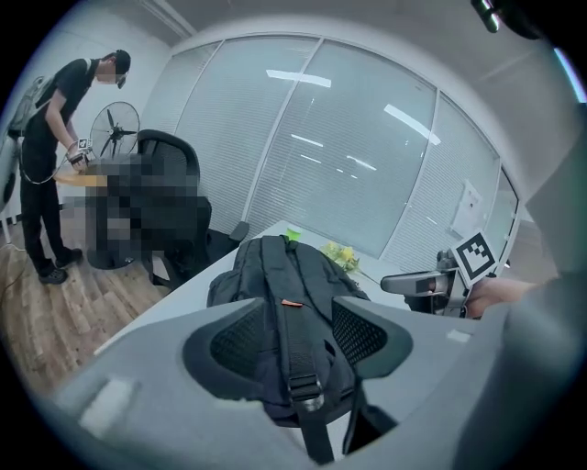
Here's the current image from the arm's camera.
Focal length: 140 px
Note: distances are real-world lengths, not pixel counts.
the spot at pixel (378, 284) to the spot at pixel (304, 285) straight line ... 16.8 inches
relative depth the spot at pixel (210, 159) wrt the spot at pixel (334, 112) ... 7.2 inches
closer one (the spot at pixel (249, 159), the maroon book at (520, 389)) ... Not in view
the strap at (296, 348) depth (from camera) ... 5.3 inches
